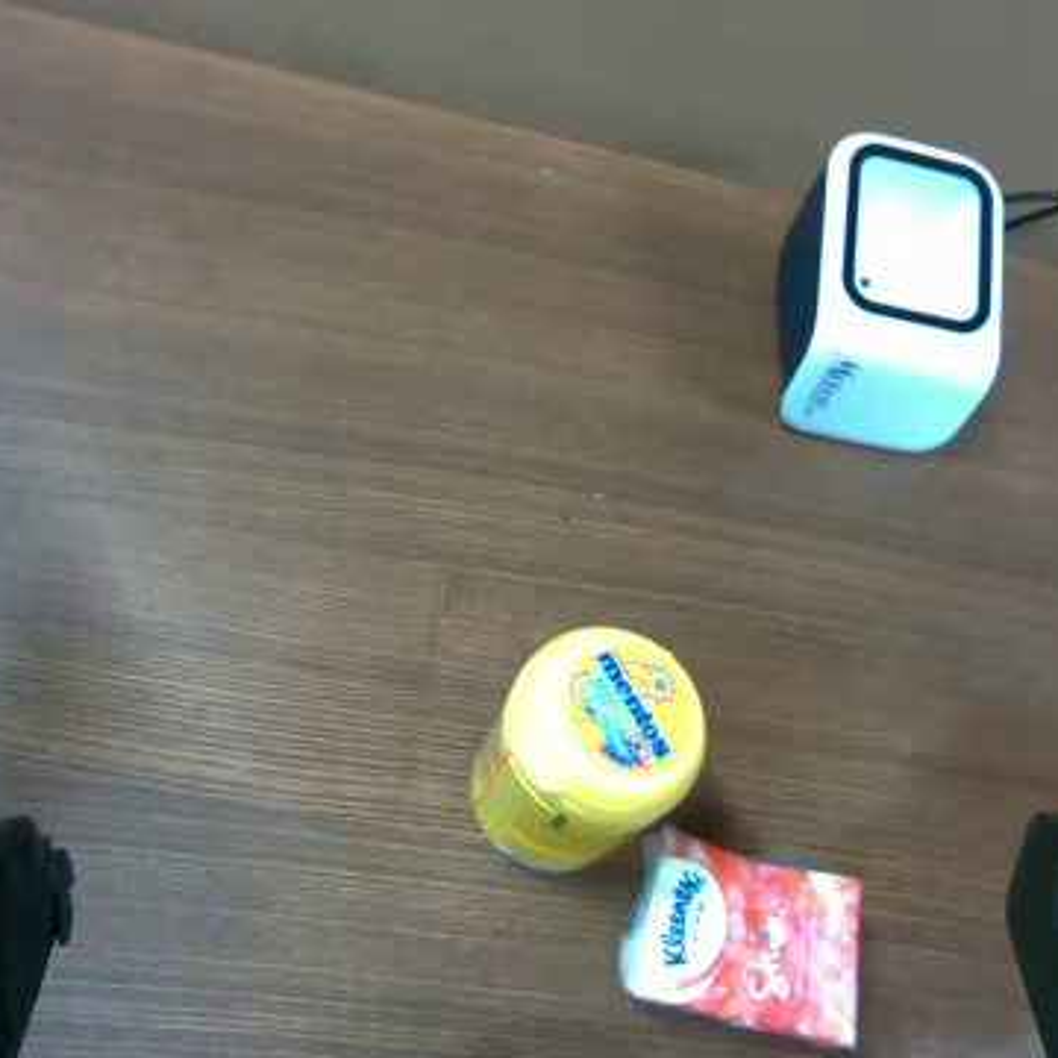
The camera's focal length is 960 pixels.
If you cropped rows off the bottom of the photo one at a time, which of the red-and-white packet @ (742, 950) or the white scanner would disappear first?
the red-and-white packet
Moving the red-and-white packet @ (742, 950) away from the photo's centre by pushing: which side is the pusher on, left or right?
left
